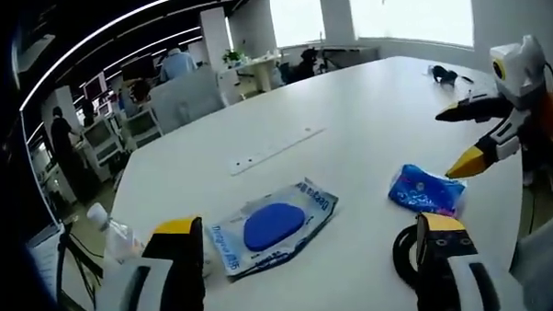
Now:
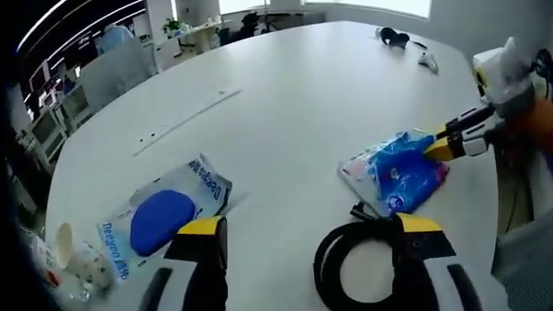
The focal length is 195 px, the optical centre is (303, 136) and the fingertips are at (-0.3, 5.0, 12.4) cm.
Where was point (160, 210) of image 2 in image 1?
[273, 217]
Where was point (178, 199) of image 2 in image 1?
[290, 209]
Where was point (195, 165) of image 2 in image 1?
[301, 186]
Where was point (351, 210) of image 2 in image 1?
[415, 216]
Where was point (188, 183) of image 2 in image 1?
[298, 199]
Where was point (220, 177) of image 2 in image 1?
[327, 194]
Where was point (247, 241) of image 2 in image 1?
[347, 237]
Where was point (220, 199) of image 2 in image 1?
[327, 209]
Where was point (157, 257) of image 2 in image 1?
[270, 251]
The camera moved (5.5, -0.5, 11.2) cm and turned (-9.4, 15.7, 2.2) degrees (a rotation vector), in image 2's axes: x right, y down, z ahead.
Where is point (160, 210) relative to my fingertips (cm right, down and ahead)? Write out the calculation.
Same point in image 1: (273, 217)
Lens distortion: too large to triangulate
Estimated depth ≈ 18.5 cm
Right of the camera ≈ -18.2 cm
Down from the camera ≈ 9.3 cm
From the fingertips = (right, down, depth) − fingertips = (-18.2, 9.3, 18.5) − (-0.3, 5.0, 12.4) = (-17.9, 4.3, 6.1) cm
If I closed now, would that point be between the fingertips? no
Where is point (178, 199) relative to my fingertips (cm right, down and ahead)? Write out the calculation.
Same point in image 1: (290, 209)
Lens distortion: too large to triangulate
Estimated depth ≈ 20.2 cm
Right of the camera ≈ -15.9 cm
Down from the camera ≈ 8.0 cm
From the fingertips = (right, down, depth) − fingertips = (-15.9, 8.0, 20.2) − (-0.3, 5.0, 12.4) = (-15.6, 3.0, 7.8) cm
If I closed now, would that point be between the fingertips? no
